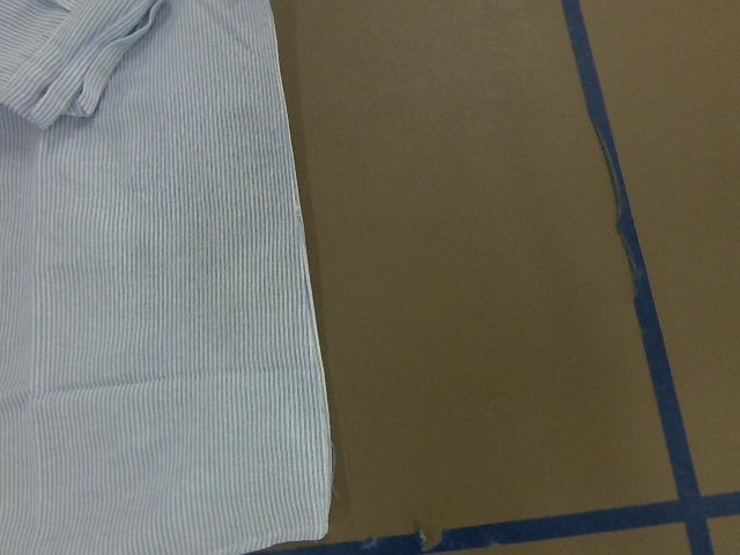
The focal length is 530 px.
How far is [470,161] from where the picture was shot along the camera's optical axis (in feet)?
0.965

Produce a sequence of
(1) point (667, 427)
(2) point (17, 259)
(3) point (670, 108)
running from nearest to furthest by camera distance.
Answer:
(1) point (667, 427)
(3) point (670, 108)
(2) point (17, 259)

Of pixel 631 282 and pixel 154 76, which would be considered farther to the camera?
pixel 154 76

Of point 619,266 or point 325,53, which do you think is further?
point 325,53

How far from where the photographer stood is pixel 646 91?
0.290m

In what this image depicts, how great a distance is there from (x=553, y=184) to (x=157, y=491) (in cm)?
26.1

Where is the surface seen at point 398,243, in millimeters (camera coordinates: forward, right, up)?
(290, 15, 18)

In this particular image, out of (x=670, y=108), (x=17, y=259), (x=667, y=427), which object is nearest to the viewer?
(x=667, y=427)

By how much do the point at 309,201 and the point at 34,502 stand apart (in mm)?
216

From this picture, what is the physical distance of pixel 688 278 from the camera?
26.9 cm

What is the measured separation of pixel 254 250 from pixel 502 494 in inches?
7.06

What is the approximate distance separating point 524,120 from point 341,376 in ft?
0.561

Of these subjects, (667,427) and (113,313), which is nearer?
(667,427)

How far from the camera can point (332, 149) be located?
304 millimetres

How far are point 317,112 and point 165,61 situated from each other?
101mm

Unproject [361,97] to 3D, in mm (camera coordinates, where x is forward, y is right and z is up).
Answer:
(308, -6, 103)

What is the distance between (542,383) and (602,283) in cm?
6.0

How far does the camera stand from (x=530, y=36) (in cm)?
30.3

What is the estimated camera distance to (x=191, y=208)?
30.4cm

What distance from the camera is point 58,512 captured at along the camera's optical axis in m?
0.276

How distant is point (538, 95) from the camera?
0.973 feet

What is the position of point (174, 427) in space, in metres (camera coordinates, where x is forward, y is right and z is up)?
(0.282, -0.104, -0.080)

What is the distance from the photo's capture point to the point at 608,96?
29.2 centimetres
